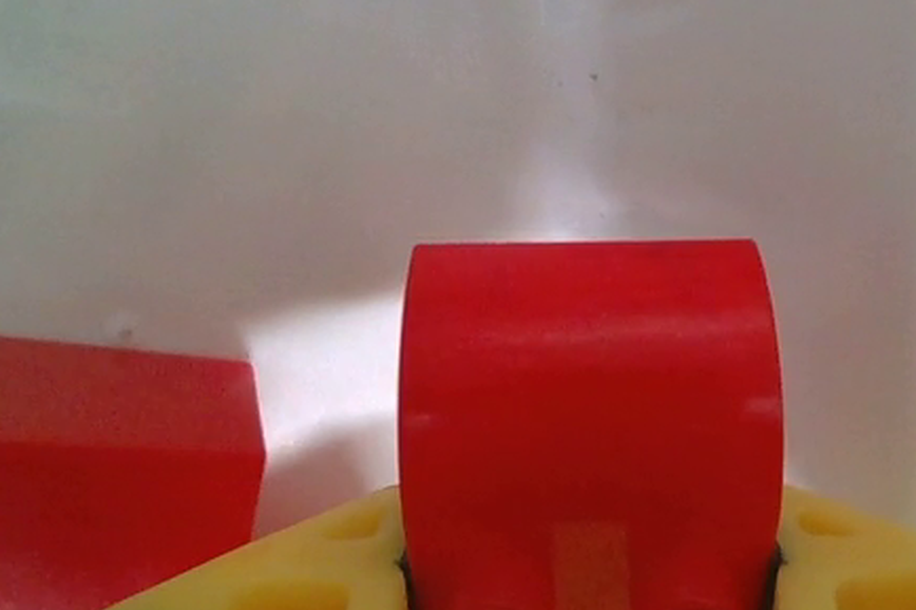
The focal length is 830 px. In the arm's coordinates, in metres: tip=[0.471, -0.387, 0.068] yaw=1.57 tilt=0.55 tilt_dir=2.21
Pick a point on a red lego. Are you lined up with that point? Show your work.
Red lego: at (594, 408)
Where the gripper would land: (586, 530)
Error right in the image ≈ -0.010 m
Error up in the image ≈ 0.024 m
Image right, in the arm's axes = (cos(yaw), sin(yaw)) = (cos(1.57), sin(1.57)) = (0.001, 1.000)
Image up, in the arm's axes = (-sin(yaw), cos(yaw)) = (-1.000, 0.001)
Move = error right × image right + error up × image up = -0.010 × (0.001, 1.000) + 0.024 × (-1.000, 0.001) = (-0.024, -0.010) m
New position = tip + move = (0.471, -0.387) + (-0.024, -0.010) = (0.447, -0.397) m
Distance to move = √((-0.024)² + (-0.010)²) = 0.026 m
Lined up (within 0.02 m)? 0.026 ≥ 0.02, so no
